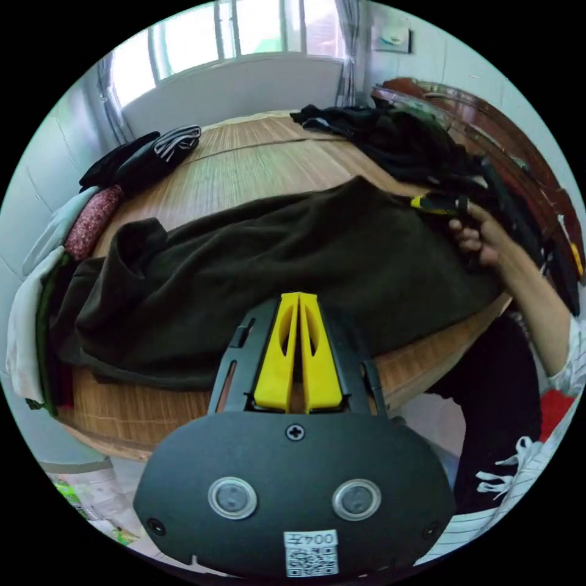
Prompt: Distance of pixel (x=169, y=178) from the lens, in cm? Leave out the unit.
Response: 42.4

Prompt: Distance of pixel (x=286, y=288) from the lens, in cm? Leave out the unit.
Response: 22.8

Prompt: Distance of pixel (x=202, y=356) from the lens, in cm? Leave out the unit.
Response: 19.1

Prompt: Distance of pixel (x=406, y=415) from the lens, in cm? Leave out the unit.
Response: 66.3

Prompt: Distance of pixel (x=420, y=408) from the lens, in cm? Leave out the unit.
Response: 66.7

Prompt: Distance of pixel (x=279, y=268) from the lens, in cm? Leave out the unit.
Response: 24.2

